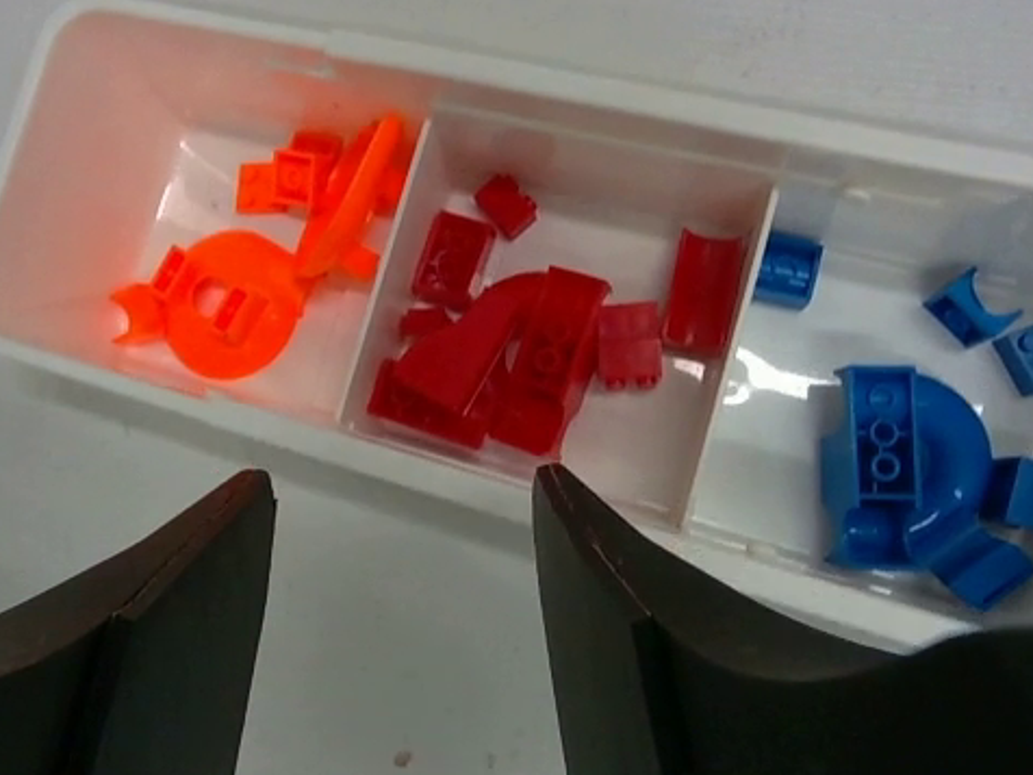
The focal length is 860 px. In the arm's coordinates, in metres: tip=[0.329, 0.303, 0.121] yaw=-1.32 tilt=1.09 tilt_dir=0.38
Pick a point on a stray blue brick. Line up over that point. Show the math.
Stray blue brick: pixel (1027, 357)
Where the gripper would land: (446, 497)
Error right in the picture ≈ 0.133 m
Error up in the picture ≈ 0.033 m
Picture right, in the arm's axes = (cos(yaw), sin(yaw)) = (cos(-1.32), sin(-1.32)) = (0.248, -0.969)
Picture up, in the arm's axes = (-sin(yaw), cos(yaw)) = (0.969, 0.248)
Move = error right * picture right + error up * picture up = 0.133 * (0.248, -0.969) + 0.033 * (0.969, 0.248) = (0.065, -0.121) m
New position = tip + move = (0.329, 0.303) + (0.065, -0.121) = (0.394, 0.182) m
Distance to move = sqrt(0.065^2 + (-0.121)^2) = 0.137 m
Already lined up (within 0.02 m)? 0.137 >= 0.02, so no
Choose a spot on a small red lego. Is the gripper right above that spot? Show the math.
Small red lego: pixel (511, 211)
Where the gripper would land: (446, 497)
Error right in the picture ≈ 0.009 m
Error up in the picture ≈ 0.082 m
Picture right, in the arm's axes = (cos(yaw), sin(yaw)) = (cos(-1.32), sin(-1.32)) = (0.248, -0.969)
Picture up, in the arm's axes = (-sin(yaw), cos(yaw)) = (0.969, 0.248)
Move = error right * picture right + error up * picture up = 0.009 * (0.248, -0.969) + 0.082 * (0.969, 0.248) = (0.082, 0.012) m
New position = tip + move = (0.329, 0.303) + (0.082, 0.012) = (0.411, 0.315) m
Distance to move = sqrt(0.082^2 + 0.012^2) = 0.083 m
Lined up (within 0.02 m)? 0.083 >= 0.02, so no
